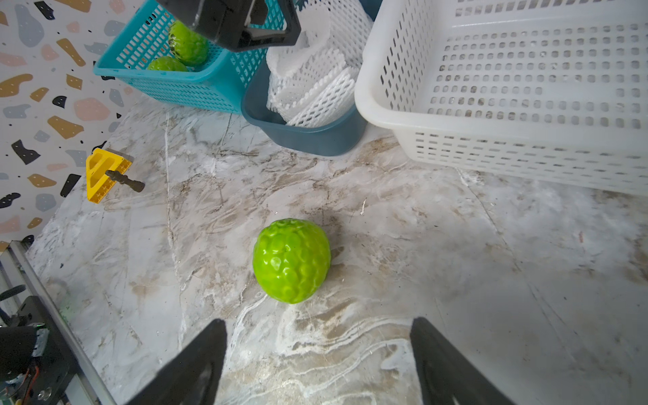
- Quick check: width of the fruit located at (291, 260)? No need to be exact.
- 7 cm.
- Please report the distance between the lens and the round bright green custard apple located at (165, 62). No need to be exact.
- 42 cm.
